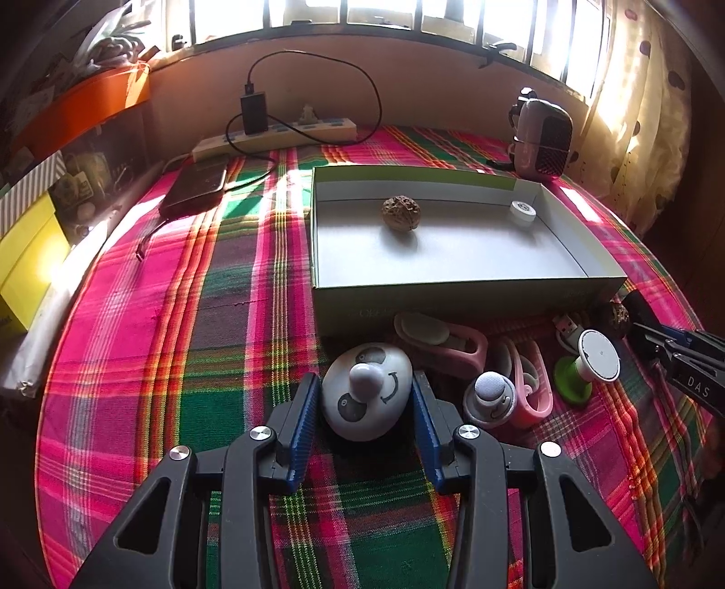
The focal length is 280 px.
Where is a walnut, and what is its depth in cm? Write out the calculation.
Position in the image: (401, 213)
Edges: (382, 214), (420, 214)
Size in pixels = 420 - 382 = 38 px
Physical size ≈ 2.8 cm
Distance = focal length × physical size / size in pixels = 280 × 2.8 / 38 = 20.6 cm
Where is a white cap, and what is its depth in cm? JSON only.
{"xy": [522, 212], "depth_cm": 21.7}
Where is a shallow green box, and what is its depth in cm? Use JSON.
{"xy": [453, 299], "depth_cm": 13.6}
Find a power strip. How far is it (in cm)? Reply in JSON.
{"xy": [277, 136], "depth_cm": 33.9}
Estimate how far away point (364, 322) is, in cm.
13.9
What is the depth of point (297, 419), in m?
0.086
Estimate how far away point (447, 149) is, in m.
0.386
